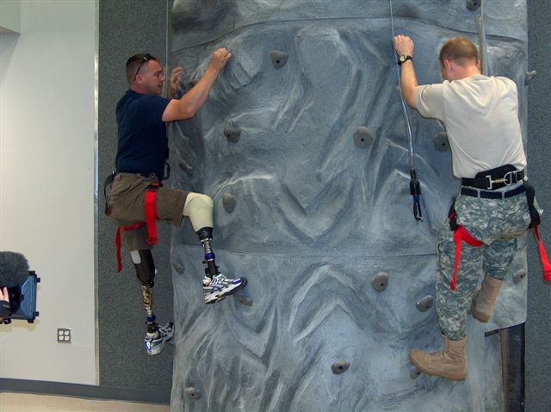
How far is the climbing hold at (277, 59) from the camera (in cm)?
258.1
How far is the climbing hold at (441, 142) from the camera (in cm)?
263.3
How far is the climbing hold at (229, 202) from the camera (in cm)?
273.2
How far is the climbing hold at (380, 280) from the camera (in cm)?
253.5
